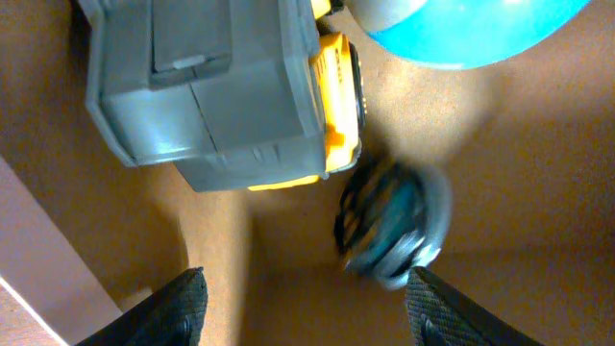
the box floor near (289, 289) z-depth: 174 millimetres.
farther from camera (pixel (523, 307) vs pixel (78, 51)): Pixel (523, 307).
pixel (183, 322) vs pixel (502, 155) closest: Pixel (183, 322).
